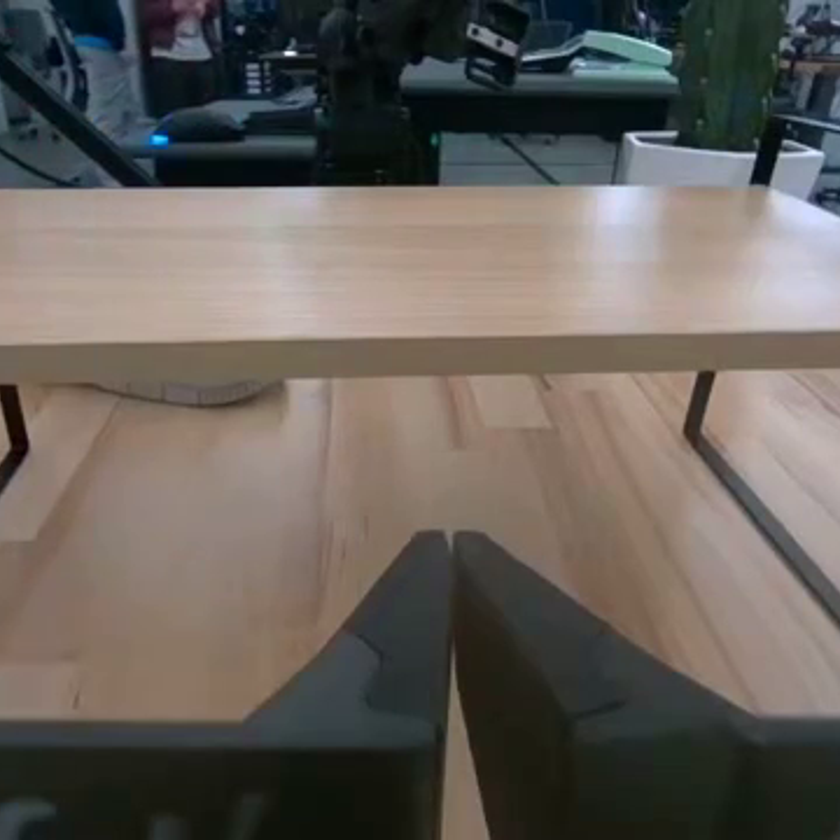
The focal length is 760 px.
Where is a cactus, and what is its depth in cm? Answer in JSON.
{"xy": [710, 85], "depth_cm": 53.3}
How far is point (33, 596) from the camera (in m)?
0.329
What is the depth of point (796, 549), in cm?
36.3
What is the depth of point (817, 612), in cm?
32.5
